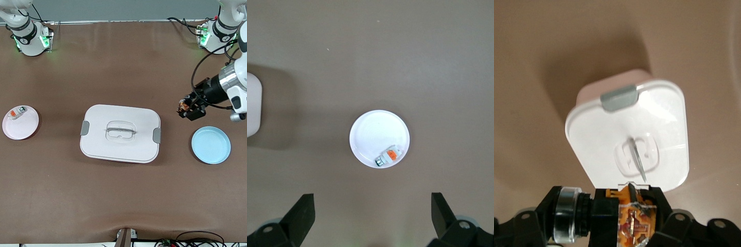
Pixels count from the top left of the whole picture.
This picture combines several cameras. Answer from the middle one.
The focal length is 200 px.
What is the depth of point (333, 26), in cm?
57.6
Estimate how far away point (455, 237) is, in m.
0.10
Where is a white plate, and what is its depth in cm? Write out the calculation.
Position in the image: (374, 131)
Endpoints: (349, 139), (409, 139)
Apparent size = 409 - 349 = 60 px
Actual size ≈ 18.6 cm
Distance = focal length * actual size / apparent size = 200 * 18.6 / 60 = 62.0 cm
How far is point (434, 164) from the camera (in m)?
0.64
